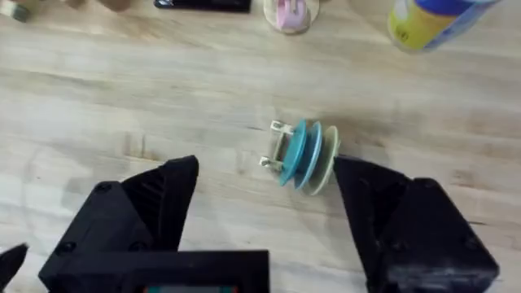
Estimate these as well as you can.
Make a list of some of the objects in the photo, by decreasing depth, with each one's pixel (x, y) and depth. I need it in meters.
blue disc toy: [294, 154], 0.457 m
blue disc toy: [307, 165], 0.439 m
yellow and blue can: [413, 24], 0.434 m

